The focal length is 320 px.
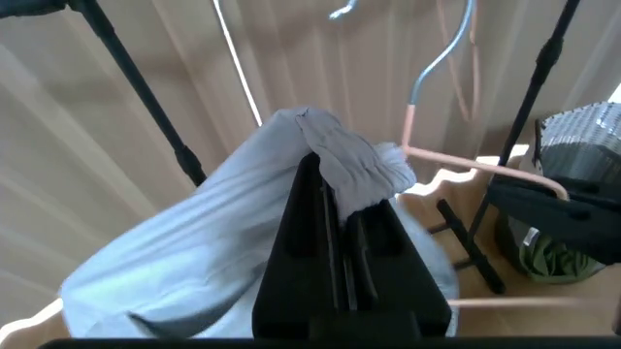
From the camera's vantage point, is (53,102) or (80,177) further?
(80,177)

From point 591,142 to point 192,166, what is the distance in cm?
122.9

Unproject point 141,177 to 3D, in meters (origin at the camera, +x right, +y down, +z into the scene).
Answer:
(-0.457, 0.013, 0.878)

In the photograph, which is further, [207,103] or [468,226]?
[468,226]

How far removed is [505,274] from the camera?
1.094 metres

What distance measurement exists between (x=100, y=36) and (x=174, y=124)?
0.398 meters

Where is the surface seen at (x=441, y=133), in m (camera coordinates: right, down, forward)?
(0.479, -0.141, 1.109)

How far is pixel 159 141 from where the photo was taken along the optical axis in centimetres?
80.7

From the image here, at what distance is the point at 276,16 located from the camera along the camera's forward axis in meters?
0.672

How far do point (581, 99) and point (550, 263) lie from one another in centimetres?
79.1

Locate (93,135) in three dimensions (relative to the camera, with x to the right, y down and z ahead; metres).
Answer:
(-0.499, -0.090, 0.743)

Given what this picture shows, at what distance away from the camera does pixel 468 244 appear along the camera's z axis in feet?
3.825

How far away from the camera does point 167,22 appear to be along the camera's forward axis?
2.048ft

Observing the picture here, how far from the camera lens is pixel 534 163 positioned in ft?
2.943

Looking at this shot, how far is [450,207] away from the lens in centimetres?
128.3

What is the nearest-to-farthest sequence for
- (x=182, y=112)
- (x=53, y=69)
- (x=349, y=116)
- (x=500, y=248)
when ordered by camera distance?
(x=53, y=69) < (x=182, y=112) < (x=349, y=116) < (x=500, y=248)

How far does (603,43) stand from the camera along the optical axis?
1.021 m

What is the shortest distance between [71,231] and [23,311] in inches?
22.71

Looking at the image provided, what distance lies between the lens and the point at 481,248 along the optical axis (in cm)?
116.2

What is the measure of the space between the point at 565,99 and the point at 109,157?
1.526m

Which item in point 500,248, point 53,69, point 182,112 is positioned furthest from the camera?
point 500,248

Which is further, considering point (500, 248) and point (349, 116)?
point (500, 248)

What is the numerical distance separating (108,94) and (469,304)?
1.215m
